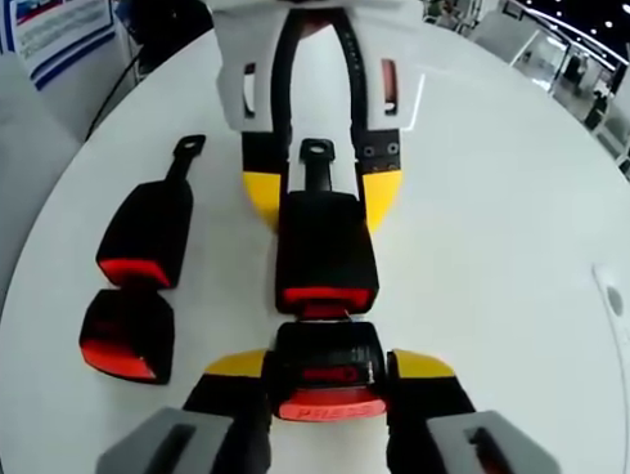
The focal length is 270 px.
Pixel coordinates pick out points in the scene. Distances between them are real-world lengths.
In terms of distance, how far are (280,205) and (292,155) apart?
0.284ft

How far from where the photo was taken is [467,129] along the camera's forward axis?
0.29 metres

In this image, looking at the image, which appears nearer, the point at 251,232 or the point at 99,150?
the point at 251,232

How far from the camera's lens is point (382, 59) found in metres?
0.10

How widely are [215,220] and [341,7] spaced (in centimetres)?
15.2

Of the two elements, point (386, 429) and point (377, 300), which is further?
point (377, 300)

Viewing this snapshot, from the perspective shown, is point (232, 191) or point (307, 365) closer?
point (307, 365)

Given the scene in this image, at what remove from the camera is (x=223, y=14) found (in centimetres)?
8.3

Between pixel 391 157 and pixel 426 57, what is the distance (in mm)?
568

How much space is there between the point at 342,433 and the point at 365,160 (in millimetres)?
141

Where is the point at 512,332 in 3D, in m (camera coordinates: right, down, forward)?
(0.136, 0.067, 0.144)

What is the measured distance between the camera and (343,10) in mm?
87

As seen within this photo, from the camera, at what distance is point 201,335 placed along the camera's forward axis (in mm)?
135

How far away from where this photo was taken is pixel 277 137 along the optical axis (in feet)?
0.43

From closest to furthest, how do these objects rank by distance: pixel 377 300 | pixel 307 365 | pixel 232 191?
1. pixel 307 365
2. pixel 377 300
3. pixel 232 191

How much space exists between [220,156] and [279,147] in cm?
11.1

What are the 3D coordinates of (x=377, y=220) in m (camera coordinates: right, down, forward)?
(0.038, -0.010, 0.161)

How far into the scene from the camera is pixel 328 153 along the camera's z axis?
8.52 inches

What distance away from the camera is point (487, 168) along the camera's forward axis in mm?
249

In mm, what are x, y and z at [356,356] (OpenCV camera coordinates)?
(18, 52, 110)

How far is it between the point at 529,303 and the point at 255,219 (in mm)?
216

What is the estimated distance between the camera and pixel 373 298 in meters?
0.13

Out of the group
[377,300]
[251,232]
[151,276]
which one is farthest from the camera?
[251,232]
